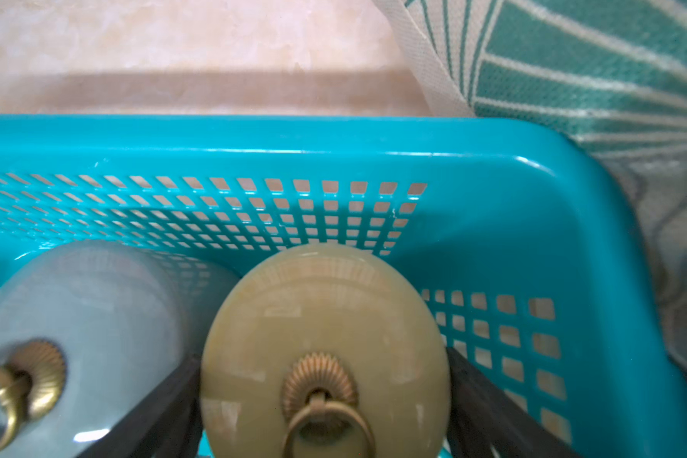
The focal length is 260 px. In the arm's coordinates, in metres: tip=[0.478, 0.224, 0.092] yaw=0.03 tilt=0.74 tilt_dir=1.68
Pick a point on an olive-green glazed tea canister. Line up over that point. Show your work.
Olive-green glazed tea canister: pixel (324, 316)
Where the gripper would land: (319, 371)
Gap right in the image: about 0.004 m
Gap up in the image: about 0.020 m
Image right, in the arm's axes = (cos(yaw), sin(yaw)) = (cos(0.03), sin(0.03)) = (1.000, 0.030)
Image up, in the arm's axes = (-sin(yaw), cos(yaw)) = (-0.030, 1.000)
Move = gap right * image right + gap up * image up = 0.004 * (1.000, 0.030) + 0.020 * (-0.030, 1.000) = (0.003, 0.020) m
New position = tip + move = (0.478, 0.224) + (0.003, 0.020) = (0.481, 0.244) m
Length of the move = sqrt(0.003^2 + 0.020^2) = 0.02022 m
Lined up before the move (within 0.02 m)? 0.02022 >= 0.02, so no
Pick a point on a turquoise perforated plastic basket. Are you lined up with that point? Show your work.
Turquoise perforated plastic basket: pixel (308, 143)
Where the gripper would land: (319, 371)
Gap right in the image: about -0.002 m
Gap up in the image: about 0.071 m
Image right, in the arm's axes = (cos(yaw), sin(yaw)) = (cos(0.03), sin(0.03)) = (1.000, 0.030)
Image up, in the arm's axes = (-sin(yaw), cos(yaw)) = (-0.030, 1.000)
Move = gap right * image right + gap up * image up = -0.002 * (1.000, 0.030) + 0.071 * (-0.030, 1.000) = (-0.004, 0.071) m
New position = tip + move = (0.478, 0.224) + (-0.004, 0.071) = (0.474, 0.295) m
Length of the move = sqrt((-0.004)^2 + 0.071^2) = 0.071 m
Lined up (within 0.02 m)? 0.071 >= 0.02, so no
